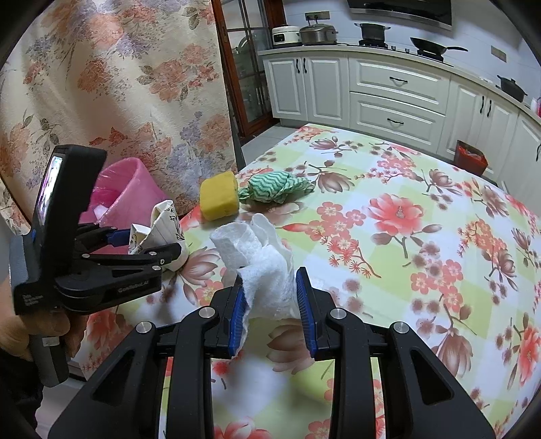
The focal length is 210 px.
From the camera, how far is the point at (x=329, y=275)? Report lengths in centimeters. Answer in a sentence.
Answer:
From the lens, the point at (x=329, y=275) is about 19.1 cm away.
What's the length of the vector from the point at (x=299, y=179) to the point at (x=302, y=191)? Report lengths in centimeters. Answer in a sentence.
Answer:
A straight line from the point at (x=299, y=179) to the point at (x=302, y=191) would be 2.4 cm long.
Please determine how far apart the point at (x=313, y=110) and the point at (x=329, y=275) are. Report lengths in centimeters. Answer in a sentence.
Answer:
In the real scene, the point at (x=313, y=110) and the point at (x=329, y=275) are separated by 171.8 cm, point to point.
Which one is closer to the lens, the point at (x=209, y=177) or the point at (x=302, y=191), in this image? Answer in a sentence.
Answer:
Checking the point at (x=209, y=177) against the point at (x=302, y=191), the one with less depth is the point at (x=302, y=191).
the point at (x=299, y=179) further than 40 cm from cam
Answer yes or no.
Answer:
no
Work out how far the point at (x=209, y=177) is from the point at (x=407, y=161). Report lengths in centimeters. Answer in a sentence.
Answer:
The straight-line distance between the point at (x=209, y=177) and the point at (x=407, y=161) is 51.8 cm.
The point at (x=205, y=263) is how far from the camera? Report lengths in centimeters. Answer in a sentence.
Answer:
The point at (x=205, y=263) lies at roughly 22.6 cm from the camera.
Does the point at (x=407, y=161) appear closer to the camera than the point at (x=313, y=110) in this picture? Answer yes or no.
Answer:
yes
